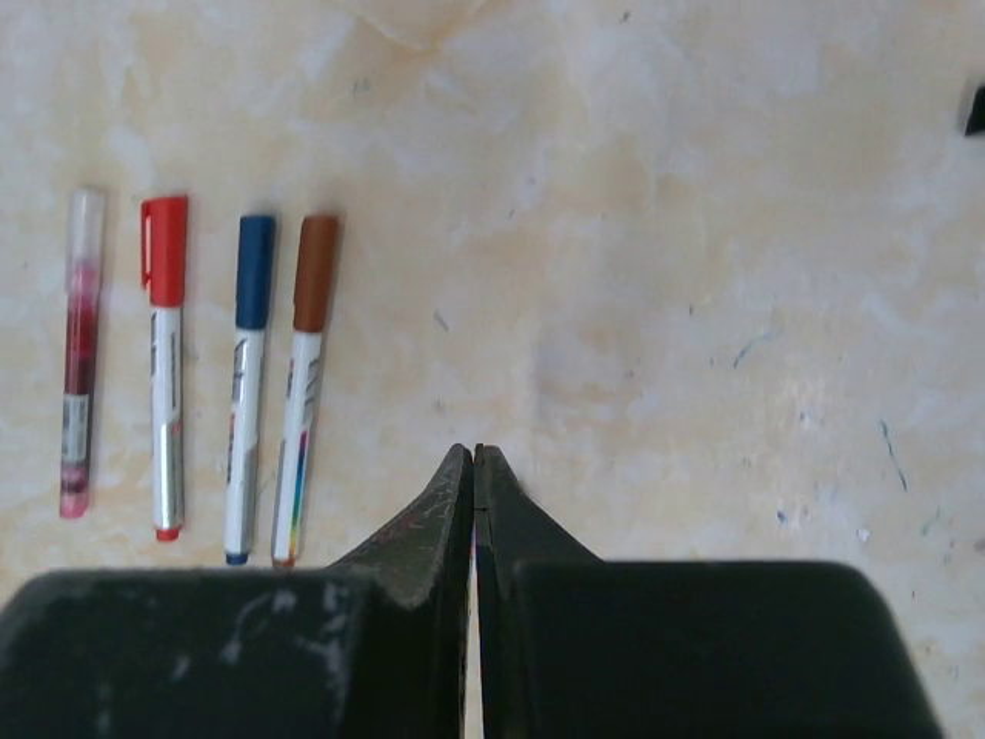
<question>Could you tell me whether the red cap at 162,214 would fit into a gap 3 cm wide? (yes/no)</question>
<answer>Yes.</answer>
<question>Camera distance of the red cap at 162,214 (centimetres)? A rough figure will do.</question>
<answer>Roughly 22 cm.</answer>
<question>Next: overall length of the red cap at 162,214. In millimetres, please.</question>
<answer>Roughly 40 mm.</answer>
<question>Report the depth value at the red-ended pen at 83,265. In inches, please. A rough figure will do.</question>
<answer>Roughly 9 in.</answer>
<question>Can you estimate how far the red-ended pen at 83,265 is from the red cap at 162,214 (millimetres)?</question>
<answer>Roughly 51 mm.</answer>
